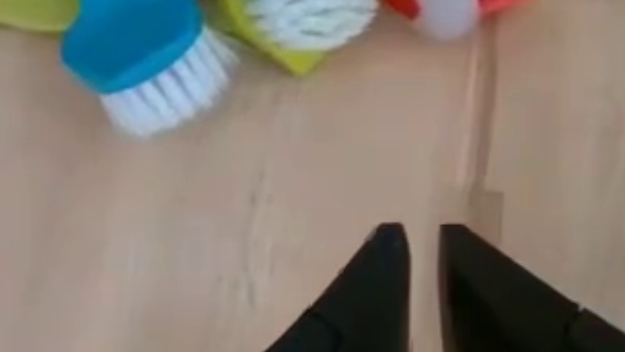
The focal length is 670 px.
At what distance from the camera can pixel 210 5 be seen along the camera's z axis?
0.20 m

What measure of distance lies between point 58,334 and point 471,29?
156 millimetres

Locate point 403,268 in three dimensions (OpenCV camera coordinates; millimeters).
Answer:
(12, 12, 88)

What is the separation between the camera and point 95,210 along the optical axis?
0.672ft

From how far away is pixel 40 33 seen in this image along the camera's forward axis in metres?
0.21

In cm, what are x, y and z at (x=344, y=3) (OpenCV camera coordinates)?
(0.9, -4.8, 18.3)

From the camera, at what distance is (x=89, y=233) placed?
0.668 ft

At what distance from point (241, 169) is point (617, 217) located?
12.0cm

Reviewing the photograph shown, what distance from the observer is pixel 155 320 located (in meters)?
0.20

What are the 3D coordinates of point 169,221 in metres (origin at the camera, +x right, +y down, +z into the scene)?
(-0.042, 0.013, 0.204)

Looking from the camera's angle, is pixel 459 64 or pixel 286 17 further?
pixel 459 64

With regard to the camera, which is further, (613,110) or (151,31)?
(613,110)

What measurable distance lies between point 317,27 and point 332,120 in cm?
3.5

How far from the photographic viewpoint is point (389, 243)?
97mm

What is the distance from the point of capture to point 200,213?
205 millimetres

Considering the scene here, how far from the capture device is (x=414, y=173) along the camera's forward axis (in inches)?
8.18

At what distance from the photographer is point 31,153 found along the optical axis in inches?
8.16

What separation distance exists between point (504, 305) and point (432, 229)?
0.429 ft

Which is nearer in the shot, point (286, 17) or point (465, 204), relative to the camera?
point (286, 17)

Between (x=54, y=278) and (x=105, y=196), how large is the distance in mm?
27

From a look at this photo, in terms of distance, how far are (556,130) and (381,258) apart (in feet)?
0.46
